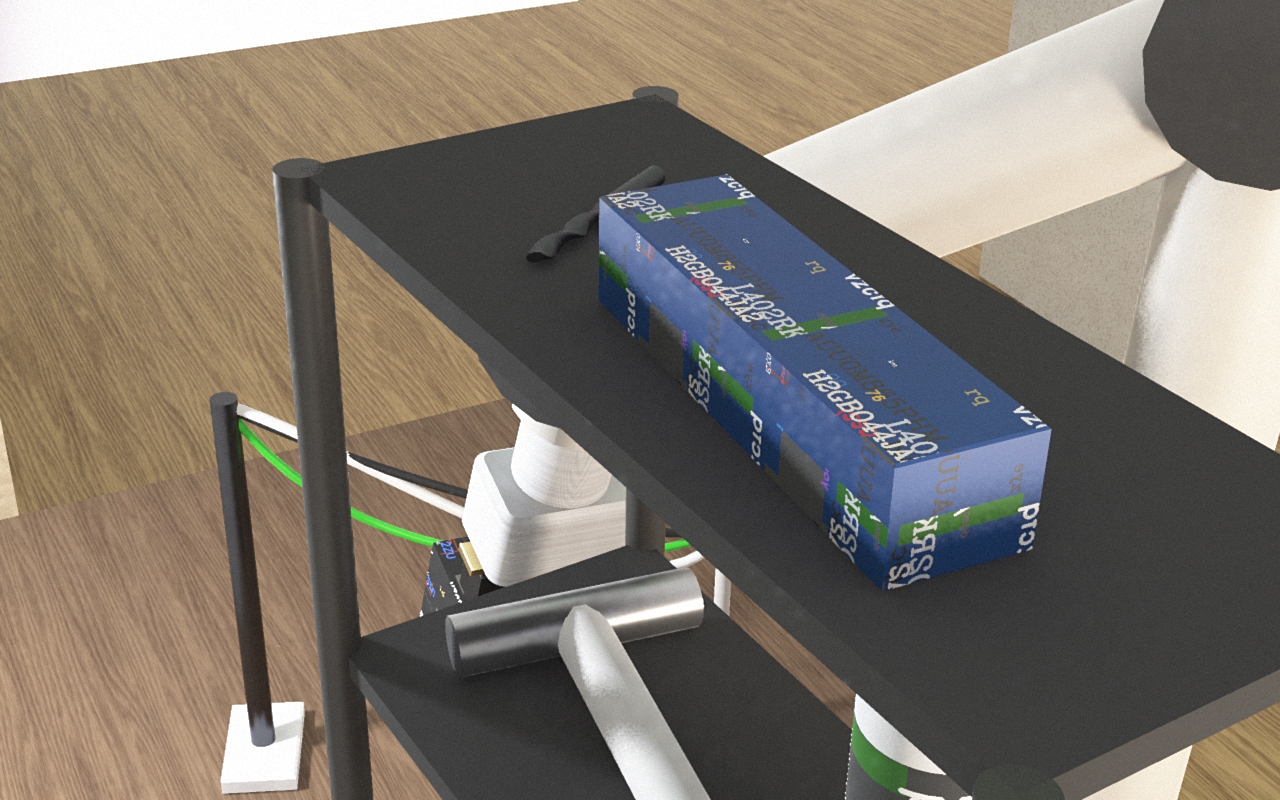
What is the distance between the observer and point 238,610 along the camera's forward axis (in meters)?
1.312

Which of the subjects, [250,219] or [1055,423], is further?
[250,219]

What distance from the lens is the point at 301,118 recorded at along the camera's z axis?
4.728 m

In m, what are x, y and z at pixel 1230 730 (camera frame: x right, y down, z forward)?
(0.887, 0.496, 2.654)

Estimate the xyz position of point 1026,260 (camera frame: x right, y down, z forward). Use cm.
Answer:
(83.2, -30.0, 380.6)

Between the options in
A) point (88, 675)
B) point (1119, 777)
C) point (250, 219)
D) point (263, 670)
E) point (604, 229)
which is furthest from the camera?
point (250, 219)

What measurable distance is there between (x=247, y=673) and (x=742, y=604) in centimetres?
45.3

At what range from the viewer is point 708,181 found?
56.4 centimetres

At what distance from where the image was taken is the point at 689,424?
50.7 cm

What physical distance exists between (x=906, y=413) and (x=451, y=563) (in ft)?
2.289

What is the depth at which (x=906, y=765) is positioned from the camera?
1.834ft

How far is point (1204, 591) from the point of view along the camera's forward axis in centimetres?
44.2

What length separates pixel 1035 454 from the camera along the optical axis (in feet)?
1.440

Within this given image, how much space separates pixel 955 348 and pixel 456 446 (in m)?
1.277

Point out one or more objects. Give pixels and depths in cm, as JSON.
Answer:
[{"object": "box", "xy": [824, 381], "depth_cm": 45.4}]

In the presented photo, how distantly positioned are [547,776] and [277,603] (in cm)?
90.1

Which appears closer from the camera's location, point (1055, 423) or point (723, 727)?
point (1055, 423)

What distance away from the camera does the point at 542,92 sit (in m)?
4.929
